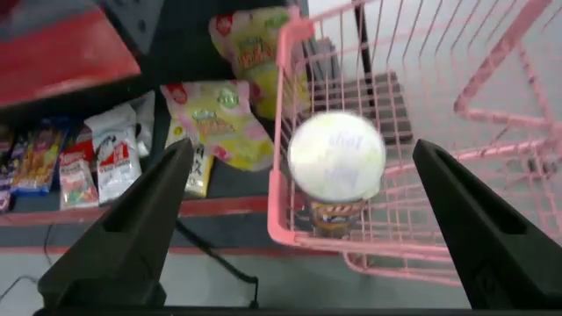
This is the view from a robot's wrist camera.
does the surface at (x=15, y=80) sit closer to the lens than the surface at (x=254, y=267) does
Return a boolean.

true

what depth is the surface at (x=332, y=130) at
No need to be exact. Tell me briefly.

Looks like 214 mm.

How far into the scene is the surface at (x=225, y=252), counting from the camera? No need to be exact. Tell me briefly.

About 1045 mm from the camera.

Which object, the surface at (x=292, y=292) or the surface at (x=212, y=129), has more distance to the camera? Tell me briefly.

The surface at (x=292, y=292) is deeper.

